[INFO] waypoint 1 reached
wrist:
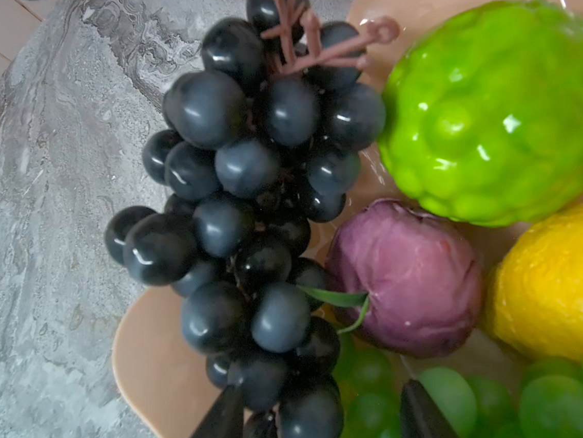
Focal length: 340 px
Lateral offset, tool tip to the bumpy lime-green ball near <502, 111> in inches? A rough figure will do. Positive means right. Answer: 2
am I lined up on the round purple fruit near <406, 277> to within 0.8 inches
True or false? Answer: false
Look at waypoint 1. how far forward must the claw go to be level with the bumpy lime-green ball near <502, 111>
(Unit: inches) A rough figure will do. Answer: 1
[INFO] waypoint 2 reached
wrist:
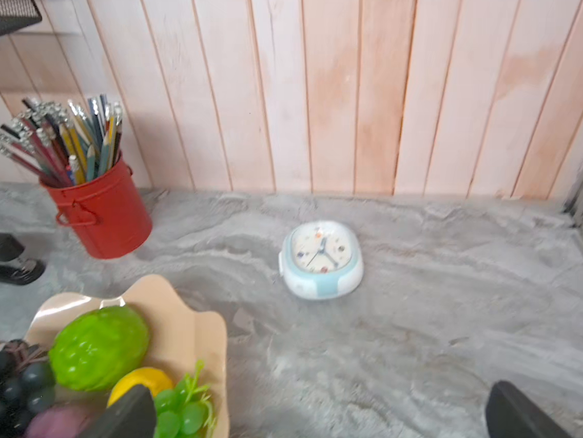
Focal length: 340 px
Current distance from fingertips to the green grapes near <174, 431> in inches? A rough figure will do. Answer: 8
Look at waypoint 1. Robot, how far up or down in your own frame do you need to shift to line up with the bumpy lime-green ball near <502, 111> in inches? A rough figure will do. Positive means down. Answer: -3
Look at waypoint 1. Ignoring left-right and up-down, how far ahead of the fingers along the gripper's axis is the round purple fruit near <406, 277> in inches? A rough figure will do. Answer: 1
